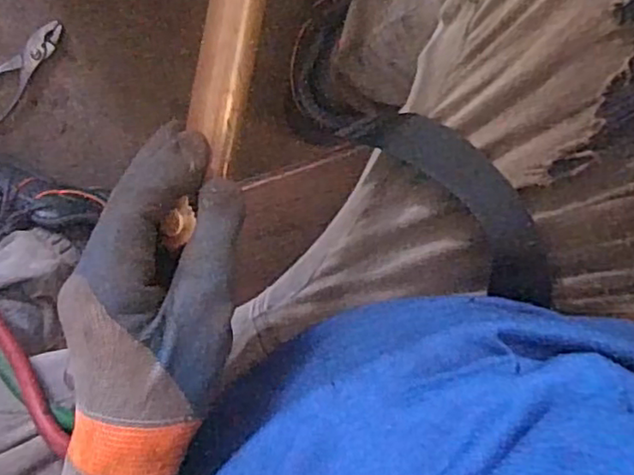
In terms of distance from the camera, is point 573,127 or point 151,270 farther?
point 573,127

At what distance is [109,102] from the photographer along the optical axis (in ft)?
2.214

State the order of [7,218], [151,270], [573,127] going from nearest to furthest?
[151,270] < [573,127] < [7,218]

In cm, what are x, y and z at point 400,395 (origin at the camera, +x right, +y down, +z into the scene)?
(3.1, 6.1, 27.9)

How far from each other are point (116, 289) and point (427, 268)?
0.588 feet

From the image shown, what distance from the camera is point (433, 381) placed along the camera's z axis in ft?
0.921

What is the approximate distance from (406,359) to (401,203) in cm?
11.8

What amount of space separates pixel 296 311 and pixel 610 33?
0.222 meters

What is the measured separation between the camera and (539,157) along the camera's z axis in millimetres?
338

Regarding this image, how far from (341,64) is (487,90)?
8.04 inches

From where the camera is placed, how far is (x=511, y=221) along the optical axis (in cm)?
34.9

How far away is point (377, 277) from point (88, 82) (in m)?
0.440

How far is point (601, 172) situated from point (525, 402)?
127 millimetres

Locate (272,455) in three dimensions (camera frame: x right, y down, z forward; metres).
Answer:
(-0.020, 0.088, 0.279)

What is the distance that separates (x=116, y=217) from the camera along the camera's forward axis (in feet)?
0.880

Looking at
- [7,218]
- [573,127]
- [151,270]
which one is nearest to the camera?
[151,270]

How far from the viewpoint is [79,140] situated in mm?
679

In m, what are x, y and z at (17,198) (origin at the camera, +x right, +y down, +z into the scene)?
(-0.296, -0.037, 0.591)

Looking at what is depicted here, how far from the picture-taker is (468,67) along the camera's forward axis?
13.80 inches

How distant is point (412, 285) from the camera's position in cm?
37.7

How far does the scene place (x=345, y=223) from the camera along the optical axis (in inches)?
16.43
